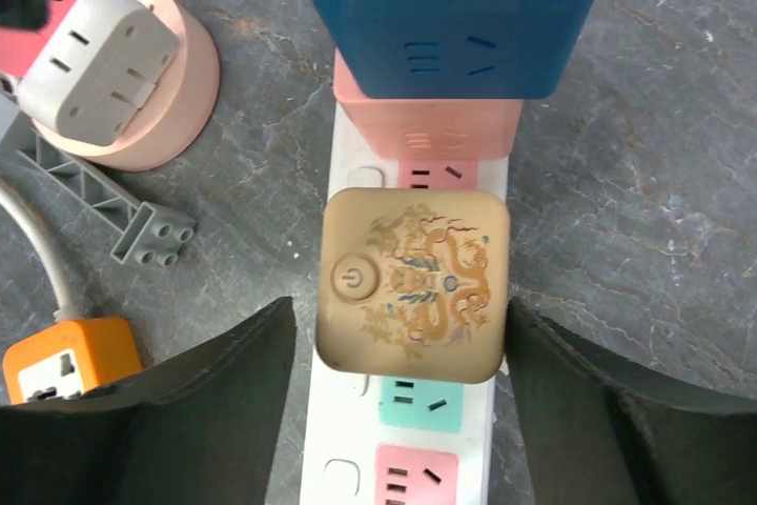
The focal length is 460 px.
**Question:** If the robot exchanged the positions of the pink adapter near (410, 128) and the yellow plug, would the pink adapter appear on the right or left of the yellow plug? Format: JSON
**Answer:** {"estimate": "left"}

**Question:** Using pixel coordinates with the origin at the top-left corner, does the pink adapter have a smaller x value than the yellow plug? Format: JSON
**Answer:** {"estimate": "no"}

